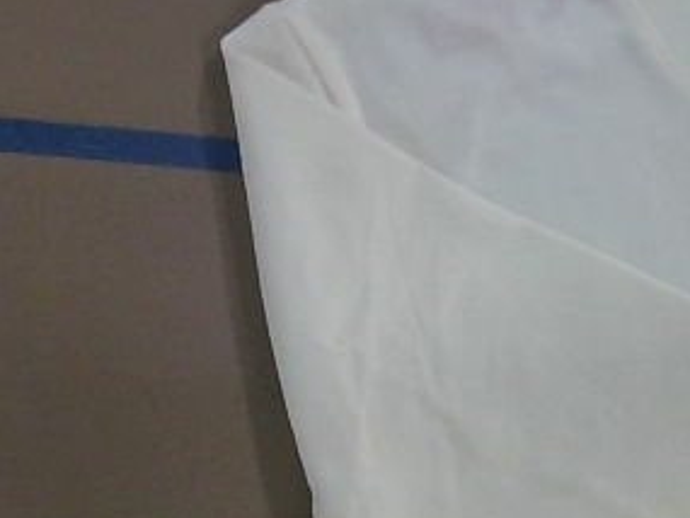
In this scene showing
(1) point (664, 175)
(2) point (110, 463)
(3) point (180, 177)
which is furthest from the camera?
(1) point (664, 175)

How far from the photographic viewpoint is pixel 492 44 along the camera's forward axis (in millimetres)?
345

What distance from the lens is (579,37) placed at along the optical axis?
35.2cm

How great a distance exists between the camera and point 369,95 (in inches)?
13.11

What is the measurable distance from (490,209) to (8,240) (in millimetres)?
138

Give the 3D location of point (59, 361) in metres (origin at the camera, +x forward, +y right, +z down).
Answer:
(0.302, -0.078, 0.028)

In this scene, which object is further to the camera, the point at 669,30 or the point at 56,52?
the point at 669,30

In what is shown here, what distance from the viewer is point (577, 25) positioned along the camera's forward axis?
0.352 metres

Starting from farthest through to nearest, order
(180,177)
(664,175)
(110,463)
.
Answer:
(664,175)
(180,177)
(110,463)

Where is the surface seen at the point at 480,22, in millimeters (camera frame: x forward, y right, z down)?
(346, 40, -71)

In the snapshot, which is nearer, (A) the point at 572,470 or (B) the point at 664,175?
(A) the point at 572,470

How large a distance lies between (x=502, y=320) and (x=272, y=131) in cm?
8.5

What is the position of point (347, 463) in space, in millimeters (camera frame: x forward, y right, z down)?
(310, 1, 56)

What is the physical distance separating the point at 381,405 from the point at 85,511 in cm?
8.6

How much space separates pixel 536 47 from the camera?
34.8 cm

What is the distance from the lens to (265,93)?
1.076 feet

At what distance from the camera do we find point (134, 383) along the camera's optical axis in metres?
0.305

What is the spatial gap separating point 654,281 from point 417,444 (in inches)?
3.40

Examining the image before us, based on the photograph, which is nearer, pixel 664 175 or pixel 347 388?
pixel 347 388

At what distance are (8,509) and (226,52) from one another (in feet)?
0.470

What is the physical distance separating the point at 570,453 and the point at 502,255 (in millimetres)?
59

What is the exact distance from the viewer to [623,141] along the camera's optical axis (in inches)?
13.67

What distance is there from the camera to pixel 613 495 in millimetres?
324
